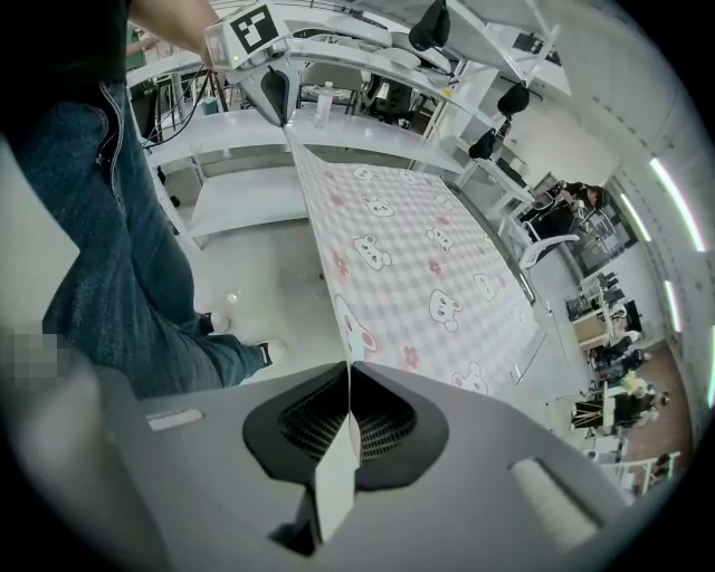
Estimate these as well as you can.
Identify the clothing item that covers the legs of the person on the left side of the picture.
It is a pair of dark blue jeans.
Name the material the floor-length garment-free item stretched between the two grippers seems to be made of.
Thin, flexible fabric or plastic sheeting
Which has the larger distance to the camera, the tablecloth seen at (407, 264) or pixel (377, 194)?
pixel (377, 194)
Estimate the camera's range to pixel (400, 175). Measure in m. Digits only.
0.521
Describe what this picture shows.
A fisheye view from a gripper shows a pink and white checked sheet with cartoon animals held taut between two grippers, with a person in jeans on the left and a workroom with white shelves, tables and people in the background.
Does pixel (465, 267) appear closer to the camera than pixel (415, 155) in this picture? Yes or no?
yes
